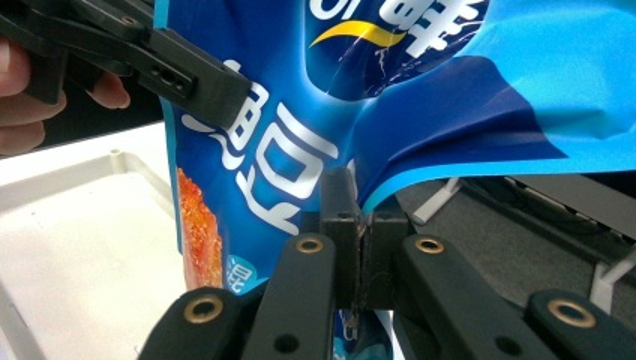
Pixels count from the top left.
Please tell me the depth of point (632, 213) as seen from the camera. A rough figure will do.
Answer:
The camera is 132 cm from point (632, 213).
Determine whether point (281, 15) is located at a distance greater than 7.9 cm from the camera.
Answer:
yes
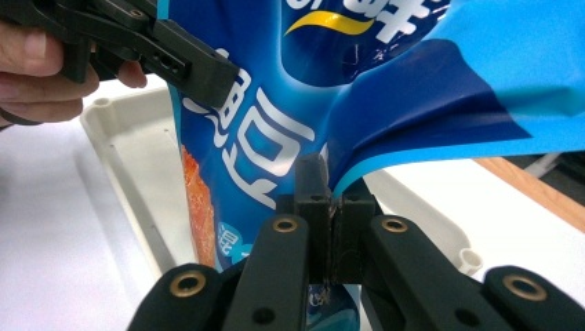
Please tell me the depth of point (82, 301) as seen from the camera. A rough figure will do.
Answer:
The camera is 20 cm from point (82, 301).
Determine whether point (133, 134) is located at a distance greater than 20 cm from the camera.
Answer:
yes
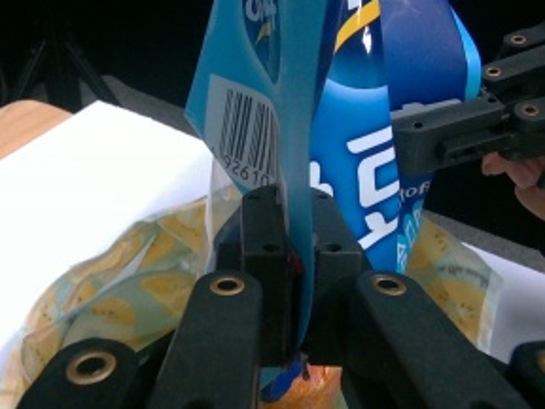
Please tell me the depth of point (318, 42) as seen from the camera. A rough figure will do.
Answer:
The camera is 7 cm from point (318, 42).
Determine whether point (498, 334) is located at a distance greater than 21 cm from the camera.
Answer:
yes
